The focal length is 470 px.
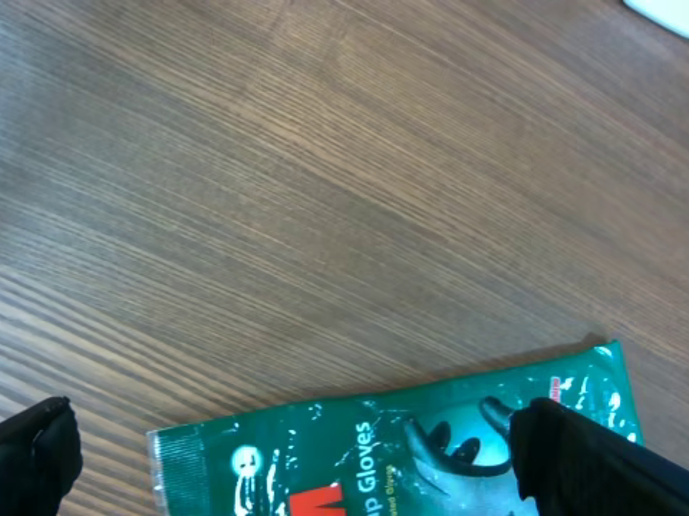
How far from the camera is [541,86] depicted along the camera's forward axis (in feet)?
1.077

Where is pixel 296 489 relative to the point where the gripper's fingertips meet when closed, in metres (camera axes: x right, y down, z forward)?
(-0.015, 0.085, 0.141)

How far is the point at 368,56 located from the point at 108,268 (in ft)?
0.642

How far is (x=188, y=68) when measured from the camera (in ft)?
0.820

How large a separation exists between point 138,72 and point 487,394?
0.878 ft

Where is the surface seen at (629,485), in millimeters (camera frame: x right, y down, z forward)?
(41, 33, 71)

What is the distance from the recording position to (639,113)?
0.355 metres

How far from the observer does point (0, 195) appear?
0.214 meters

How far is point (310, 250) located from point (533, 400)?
0.162 m

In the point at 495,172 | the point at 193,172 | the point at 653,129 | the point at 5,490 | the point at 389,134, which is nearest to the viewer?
the point at 5,490

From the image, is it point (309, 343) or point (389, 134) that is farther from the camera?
point (389, 134)

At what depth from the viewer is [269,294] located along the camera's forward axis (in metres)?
0.254

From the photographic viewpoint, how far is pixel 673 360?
1.129 feet

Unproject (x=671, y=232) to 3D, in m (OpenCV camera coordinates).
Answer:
(0.233, -0.018, 0.354)

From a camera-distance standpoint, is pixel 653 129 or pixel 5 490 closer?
pixel 5 490

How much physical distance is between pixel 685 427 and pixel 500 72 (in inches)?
10.87

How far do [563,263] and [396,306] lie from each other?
0.124 metres

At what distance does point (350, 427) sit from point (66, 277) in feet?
0.545

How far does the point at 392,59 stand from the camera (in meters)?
0.292

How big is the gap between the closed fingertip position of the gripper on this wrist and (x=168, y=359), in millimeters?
162

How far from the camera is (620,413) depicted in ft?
1.015

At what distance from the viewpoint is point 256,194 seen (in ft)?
0.841

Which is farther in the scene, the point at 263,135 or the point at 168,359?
the point at 263,135

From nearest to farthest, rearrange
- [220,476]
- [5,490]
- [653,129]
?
[5,490] < [220,476] < [653,129]

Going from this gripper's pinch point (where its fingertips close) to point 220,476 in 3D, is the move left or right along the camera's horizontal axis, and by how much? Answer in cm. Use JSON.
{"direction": "left", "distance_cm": 5.1}

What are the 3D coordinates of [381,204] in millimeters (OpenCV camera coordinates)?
(21, -32, 281)

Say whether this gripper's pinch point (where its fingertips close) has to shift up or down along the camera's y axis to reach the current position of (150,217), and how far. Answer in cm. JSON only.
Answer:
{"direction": "up", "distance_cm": 5.5}
